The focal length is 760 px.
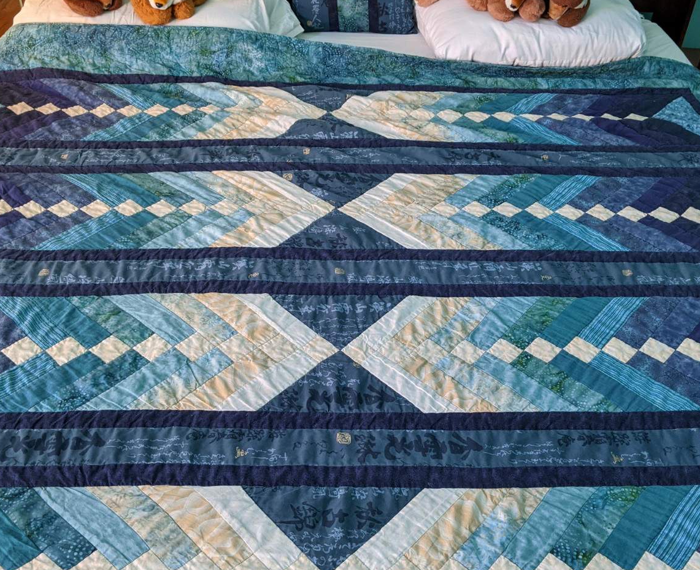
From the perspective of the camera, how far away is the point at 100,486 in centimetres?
117

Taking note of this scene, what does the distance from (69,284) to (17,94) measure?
0.85 meters

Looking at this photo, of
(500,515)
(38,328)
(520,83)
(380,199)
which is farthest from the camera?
(520,83)

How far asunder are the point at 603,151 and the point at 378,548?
1.28 metres

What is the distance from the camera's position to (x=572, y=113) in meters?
2.10

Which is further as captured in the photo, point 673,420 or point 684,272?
point 684,272

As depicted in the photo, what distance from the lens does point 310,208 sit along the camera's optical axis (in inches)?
68.4

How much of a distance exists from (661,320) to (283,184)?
2.93 feet

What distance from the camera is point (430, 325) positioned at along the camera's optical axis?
145 cm

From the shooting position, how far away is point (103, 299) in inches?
59.3

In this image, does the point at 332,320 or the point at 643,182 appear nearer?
the point at 332,320

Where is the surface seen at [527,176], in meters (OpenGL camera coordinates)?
(0.44, 0.27, -1.87)

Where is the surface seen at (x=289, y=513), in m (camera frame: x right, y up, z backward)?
(-0.09, -0.34, -1.13)

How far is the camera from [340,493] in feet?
3.80

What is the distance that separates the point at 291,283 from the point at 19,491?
621mm

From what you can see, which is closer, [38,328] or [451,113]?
[38,328]

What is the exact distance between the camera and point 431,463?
47.2 inches

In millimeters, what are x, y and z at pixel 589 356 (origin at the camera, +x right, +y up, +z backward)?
(443, -132, -1396)

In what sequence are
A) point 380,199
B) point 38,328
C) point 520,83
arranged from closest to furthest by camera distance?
point 38,328 → point 380,199 → point 520,83

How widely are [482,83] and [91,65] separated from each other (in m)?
1.12

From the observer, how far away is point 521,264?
1.60m

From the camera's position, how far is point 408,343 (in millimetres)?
1412

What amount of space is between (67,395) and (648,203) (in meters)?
1.33
